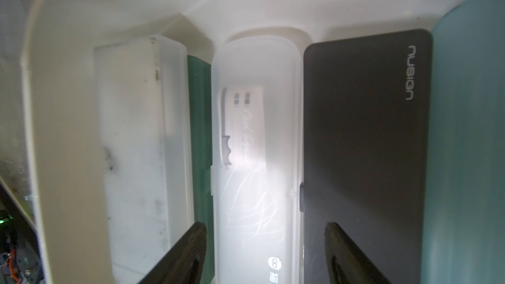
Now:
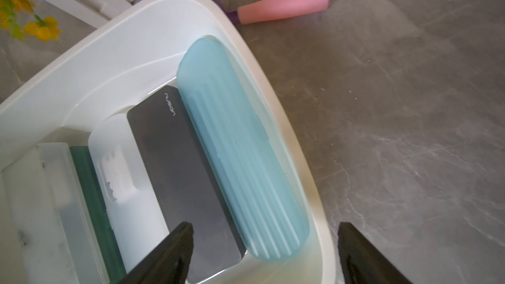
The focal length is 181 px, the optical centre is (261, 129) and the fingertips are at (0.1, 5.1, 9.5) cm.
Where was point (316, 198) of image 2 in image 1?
out of view
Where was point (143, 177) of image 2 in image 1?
[287, 158]
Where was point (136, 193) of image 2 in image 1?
[263, 172]
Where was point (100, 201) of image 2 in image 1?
[207, 152]
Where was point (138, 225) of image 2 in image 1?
[249, 211]
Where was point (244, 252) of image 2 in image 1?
out of view
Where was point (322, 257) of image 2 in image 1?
out of view
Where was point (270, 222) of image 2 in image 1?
out of view
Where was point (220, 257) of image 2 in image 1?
out of view
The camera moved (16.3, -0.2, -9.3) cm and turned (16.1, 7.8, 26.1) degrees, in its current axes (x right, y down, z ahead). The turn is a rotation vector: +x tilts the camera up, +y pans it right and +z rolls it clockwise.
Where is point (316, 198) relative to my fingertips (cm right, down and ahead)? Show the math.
Match in image 1: out of view, so can't triangulate
Depth: about 12.5 cm
Right of the camera: about 3.8 cm
Down from the camera: about 4.5 cm
From the fingertips = (right, down, depth) - fingertips = (3.8, 4.5, 12.5) - (0.1, 5.1, 9.5) = (3.7, -0.6, 3.0) cm
Is that point where the fingertips would close? no
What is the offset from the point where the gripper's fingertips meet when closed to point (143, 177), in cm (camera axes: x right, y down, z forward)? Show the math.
Match in image 1: (287, 158)
Lens distortion: small
Corrected for the turn = (287, 158) rotated by (-16.1, -7.8, -26.1) degrees = (287, 201)
Shift in x = 287 - 143 = 144 px
Pixels from centre = 287 - 261 = 26 px
Depth = (focal length * move right - pixels from centre * move ahead) / shift = (181 * 16.3 - 26 * (-9.3)) / 144 = (2950.3 - (-241.8)) / 144 = 3192.1 / 144 = 22.2 cm
Right of the camera: about -14.6 cm
Down from the camera: about 5.6 cm
From the fingertips = (right, down, depth) - fingertips = (-14.6, 5.6, 22.2) - (0.1, 5.1, 9.5) = (-14.7, 0.5, 12.7) cm
Is that point where the fingertips would close? no
